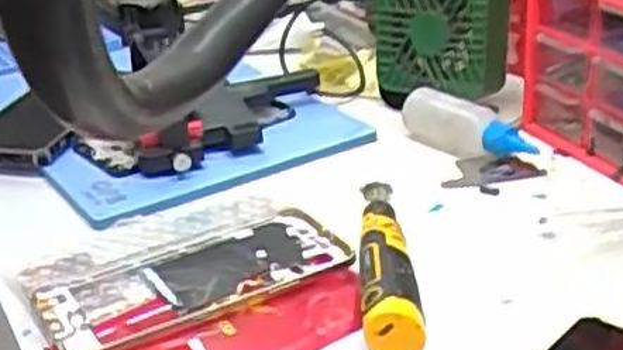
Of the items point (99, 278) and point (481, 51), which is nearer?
point (99, 278)

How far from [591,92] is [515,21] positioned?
0.461 feet

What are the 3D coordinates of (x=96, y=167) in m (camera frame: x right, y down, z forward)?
(-0.148, -0.005, 0.637)

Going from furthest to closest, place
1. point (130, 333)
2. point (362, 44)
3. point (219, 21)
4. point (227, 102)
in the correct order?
point (362, 44)
point (227, 102)
point (130, 333)
point (219, 21)

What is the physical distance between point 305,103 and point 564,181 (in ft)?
0.709

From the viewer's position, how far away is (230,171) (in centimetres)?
63.2

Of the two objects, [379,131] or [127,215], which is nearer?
[127,215]

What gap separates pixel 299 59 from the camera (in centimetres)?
80.0

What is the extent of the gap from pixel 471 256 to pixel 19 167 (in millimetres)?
315

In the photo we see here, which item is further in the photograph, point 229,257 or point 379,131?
point 379,131

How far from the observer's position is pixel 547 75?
655mm

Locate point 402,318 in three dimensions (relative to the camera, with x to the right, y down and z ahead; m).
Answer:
(0.043, 0.067, 0.432)

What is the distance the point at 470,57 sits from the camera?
688mm

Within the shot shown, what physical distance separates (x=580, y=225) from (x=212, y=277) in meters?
0.209

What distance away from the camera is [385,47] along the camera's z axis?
0.723 m

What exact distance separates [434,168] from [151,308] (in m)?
0.235

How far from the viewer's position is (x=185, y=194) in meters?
0.610

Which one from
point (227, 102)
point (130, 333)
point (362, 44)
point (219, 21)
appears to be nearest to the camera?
point (219, 21)

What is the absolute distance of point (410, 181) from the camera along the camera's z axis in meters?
0.607

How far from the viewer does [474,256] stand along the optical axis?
54.1cm

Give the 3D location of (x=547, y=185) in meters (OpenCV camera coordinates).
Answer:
(0.157, 0.007, 0.607)

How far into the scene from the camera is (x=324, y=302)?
494 millimetres

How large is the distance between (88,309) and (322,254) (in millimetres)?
130
